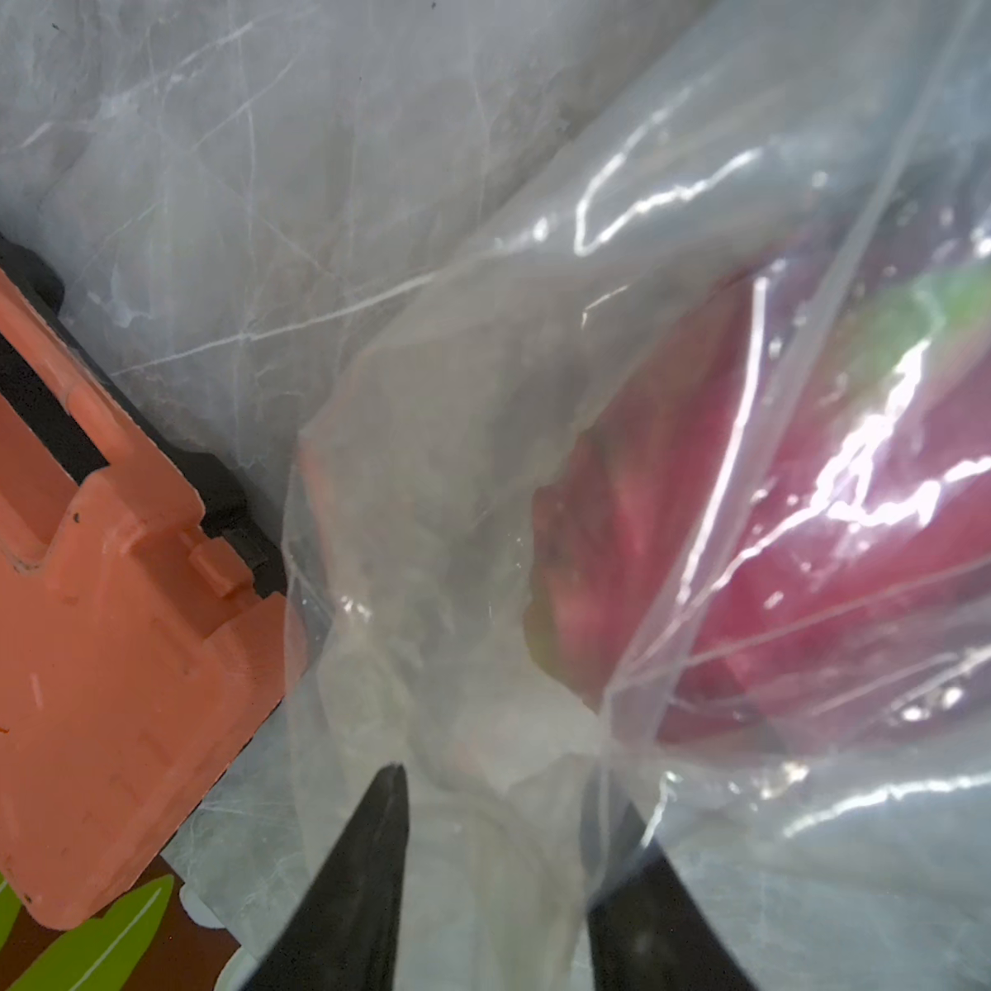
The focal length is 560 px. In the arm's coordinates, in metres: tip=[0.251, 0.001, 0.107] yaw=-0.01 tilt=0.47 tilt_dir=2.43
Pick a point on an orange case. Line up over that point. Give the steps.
Orange case: pixel (57, 637)
Spot straight below the gripper: (599, 603)
Offset right in the image ~ -0.179 m
Offset up in the image ~ -0.015 m
Image right, in the arm's axes = (cos(yaw), sin(yaw)) = (cos(-0.01), sin(-0.01)) = (1.000, -0.010)
Image up, in the arm's axes = (-sin(yaw), cos(yaw)) = (0.010, 1.000)
Move = offset right * image right + offset up * image up = -0.179 * (1.000, -0.010) + (-0.015) * (0.010, 1.000) = (-0.179, -0.013) m
Target = tip + move = (0.251, 0.001) + (-0.179, -0.013) = (0.072, -0.012) m
Distance to move = sqrt((-0.179)**2 + (-0.013)**2) = 0.179 m
Lined up before moving (within 0.02 m)? 0.179 >= 0.02, so no
